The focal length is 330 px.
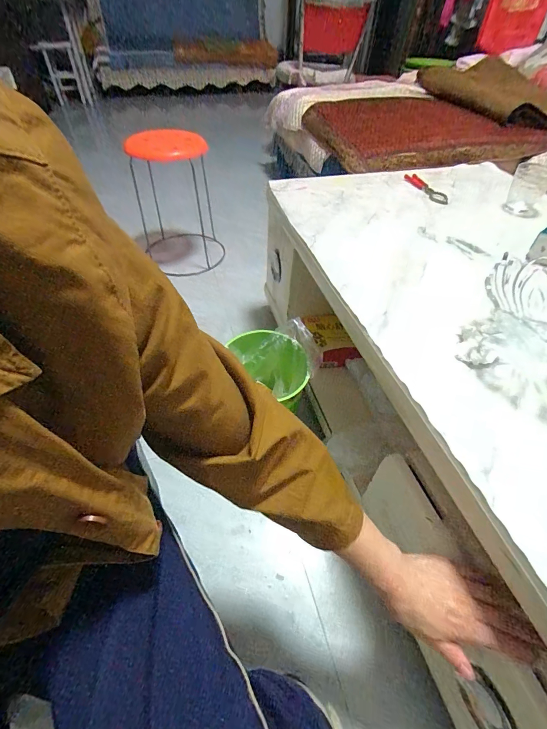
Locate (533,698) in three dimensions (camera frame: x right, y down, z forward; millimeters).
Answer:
(274, 353, 345)

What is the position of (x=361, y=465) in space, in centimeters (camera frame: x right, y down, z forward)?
(17.5, 20.2, 65.7)

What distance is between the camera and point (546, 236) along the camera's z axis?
2.162 ft

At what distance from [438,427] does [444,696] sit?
44.3 centimetres

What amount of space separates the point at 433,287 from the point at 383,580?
490mm

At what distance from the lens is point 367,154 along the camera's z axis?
1214 mm

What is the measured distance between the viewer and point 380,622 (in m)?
0.620

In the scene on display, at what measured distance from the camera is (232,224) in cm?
175.1

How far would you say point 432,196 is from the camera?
86.3cm

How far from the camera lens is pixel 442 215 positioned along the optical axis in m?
0.805

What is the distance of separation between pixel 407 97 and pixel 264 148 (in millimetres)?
955

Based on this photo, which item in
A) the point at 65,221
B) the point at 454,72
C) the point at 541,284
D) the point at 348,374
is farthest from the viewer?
the point at 454,72

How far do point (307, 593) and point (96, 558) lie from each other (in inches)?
21.43

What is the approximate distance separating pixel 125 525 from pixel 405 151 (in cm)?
142.4

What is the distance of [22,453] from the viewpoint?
0.147 meters

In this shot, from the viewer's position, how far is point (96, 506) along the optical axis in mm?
176

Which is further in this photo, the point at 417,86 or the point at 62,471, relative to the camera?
the point at 417,86

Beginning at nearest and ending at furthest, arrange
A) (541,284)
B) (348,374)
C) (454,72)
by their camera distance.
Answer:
(541,284) < (348,374) < (454,72)

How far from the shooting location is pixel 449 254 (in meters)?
0.706

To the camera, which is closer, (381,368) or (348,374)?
(381,368)

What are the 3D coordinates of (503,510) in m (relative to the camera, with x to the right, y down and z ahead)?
(0.240, 0.153, 0.346)

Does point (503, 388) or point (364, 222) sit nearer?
point (503, 388)

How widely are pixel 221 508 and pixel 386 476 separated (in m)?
0.385
